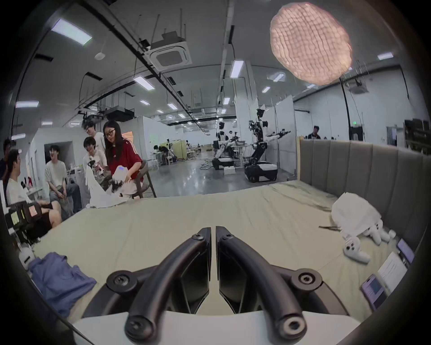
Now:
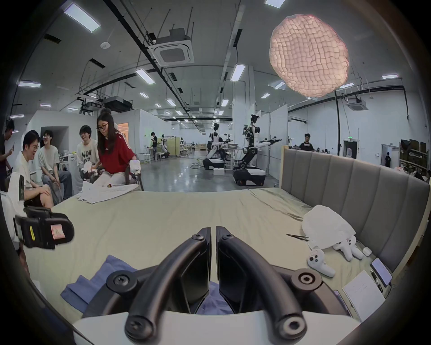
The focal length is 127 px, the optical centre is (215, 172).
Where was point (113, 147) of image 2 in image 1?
[121, 154]
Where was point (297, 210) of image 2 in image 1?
[322, 201]
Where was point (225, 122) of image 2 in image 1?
[229, 120]
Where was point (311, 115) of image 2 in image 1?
[313, 104]
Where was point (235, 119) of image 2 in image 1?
[239, 116]
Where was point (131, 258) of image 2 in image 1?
hidden
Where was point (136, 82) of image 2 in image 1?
[136, 90]
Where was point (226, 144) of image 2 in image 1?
[234, 142]
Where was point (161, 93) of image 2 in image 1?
[162, 99]
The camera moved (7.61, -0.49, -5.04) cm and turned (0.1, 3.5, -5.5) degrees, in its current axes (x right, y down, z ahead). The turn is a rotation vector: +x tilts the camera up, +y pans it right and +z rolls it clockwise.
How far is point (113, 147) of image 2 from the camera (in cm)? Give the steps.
In image 1: (121, 154)
Lens distortion: too large to triangulate
Depth ≈ 110.3 cm
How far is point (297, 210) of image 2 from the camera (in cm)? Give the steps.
In image 1: (322, 201)
Lens distortion: too large to triangulate
Depth ≈ 64.5 cm
